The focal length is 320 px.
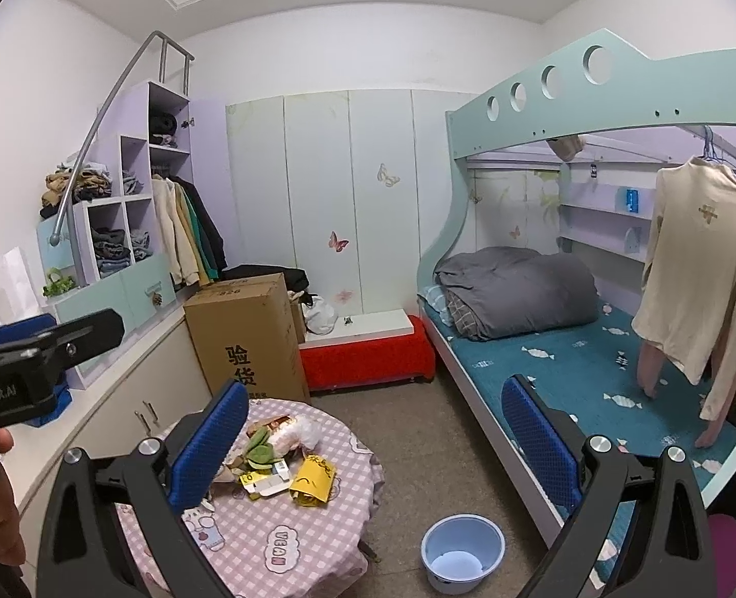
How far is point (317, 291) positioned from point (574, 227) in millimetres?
1884

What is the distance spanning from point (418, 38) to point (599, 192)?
1.573 m

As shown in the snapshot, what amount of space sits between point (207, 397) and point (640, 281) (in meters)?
2.496

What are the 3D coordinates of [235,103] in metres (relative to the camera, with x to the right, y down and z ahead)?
(-0.856, -1.237, 1.606)

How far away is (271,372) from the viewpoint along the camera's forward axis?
141.5cm

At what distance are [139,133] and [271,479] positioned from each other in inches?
61.31

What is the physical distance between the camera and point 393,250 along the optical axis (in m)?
2.003

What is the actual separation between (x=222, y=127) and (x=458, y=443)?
7.277ft

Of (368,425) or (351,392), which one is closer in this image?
(368,425)

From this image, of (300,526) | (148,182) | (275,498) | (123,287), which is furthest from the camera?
(148,182)

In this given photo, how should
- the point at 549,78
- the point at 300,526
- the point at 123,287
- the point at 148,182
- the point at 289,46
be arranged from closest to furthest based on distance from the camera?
the point at 300,526
the point at 549,78
the point at 123,287
the point at 148,182
the point at 289,46

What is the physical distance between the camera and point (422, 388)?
1890mm

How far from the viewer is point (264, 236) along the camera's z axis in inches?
74.63

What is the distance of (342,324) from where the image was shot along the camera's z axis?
1989 millimetres

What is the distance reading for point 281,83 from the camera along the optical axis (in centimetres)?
159.8

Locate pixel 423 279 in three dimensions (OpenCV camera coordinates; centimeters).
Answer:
(36.2, -12.8, 205.2)

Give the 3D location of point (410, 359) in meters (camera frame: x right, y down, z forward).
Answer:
(0.251, 0.362, 1.849)

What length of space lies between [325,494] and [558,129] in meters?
1.165

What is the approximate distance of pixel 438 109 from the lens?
5.639ft

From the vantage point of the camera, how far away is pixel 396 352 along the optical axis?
71.79 inches

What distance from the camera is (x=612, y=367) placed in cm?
106.8

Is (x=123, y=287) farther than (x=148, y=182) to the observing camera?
No

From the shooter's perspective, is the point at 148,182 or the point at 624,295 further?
the point at 624,295
